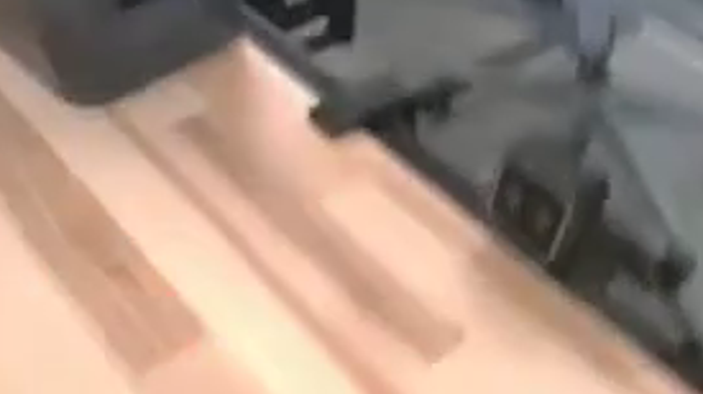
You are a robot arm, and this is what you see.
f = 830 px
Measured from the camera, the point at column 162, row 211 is 428 millimeters away.
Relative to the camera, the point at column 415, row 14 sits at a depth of 2099 millimeters.
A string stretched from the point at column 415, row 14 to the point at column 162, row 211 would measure 1750 millimeters.
